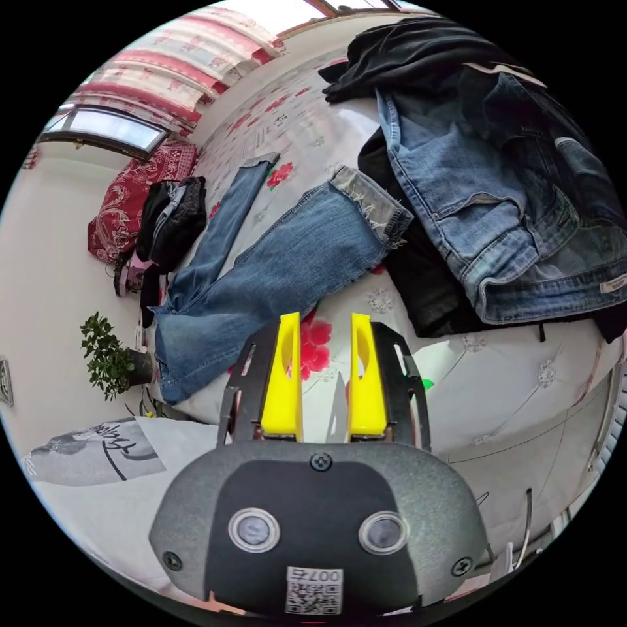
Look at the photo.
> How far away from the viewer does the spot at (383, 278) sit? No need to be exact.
about 11 inches
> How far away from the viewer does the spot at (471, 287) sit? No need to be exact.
about 7 inches
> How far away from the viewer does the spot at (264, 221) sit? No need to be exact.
about 18 inches
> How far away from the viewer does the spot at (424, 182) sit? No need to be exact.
about 8 inches
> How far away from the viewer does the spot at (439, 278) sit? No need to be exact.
about 8 inches
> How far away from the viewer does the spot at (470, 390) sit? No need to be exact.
about 7 inches
